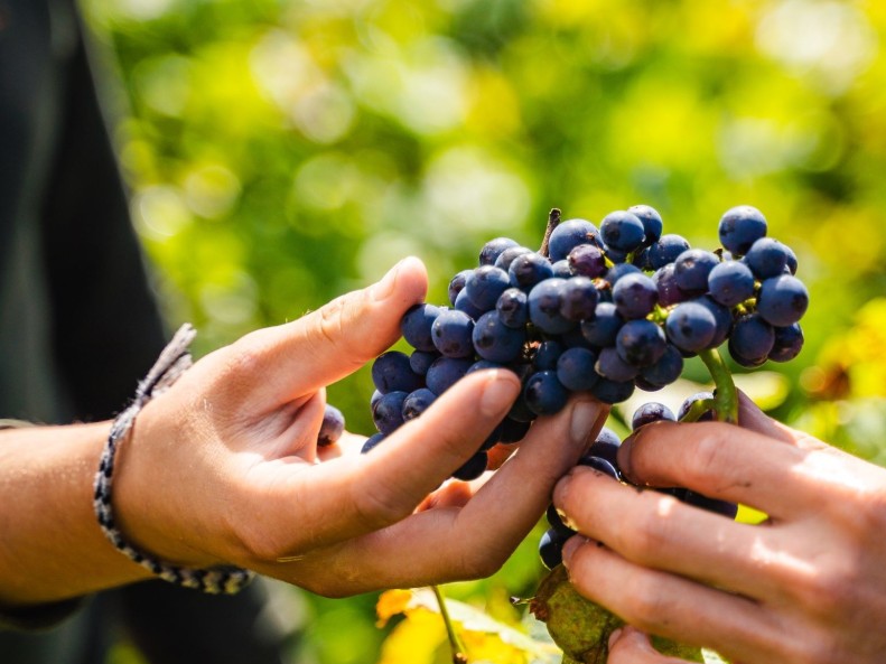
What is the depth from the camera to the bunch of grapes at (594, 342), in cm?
53.0
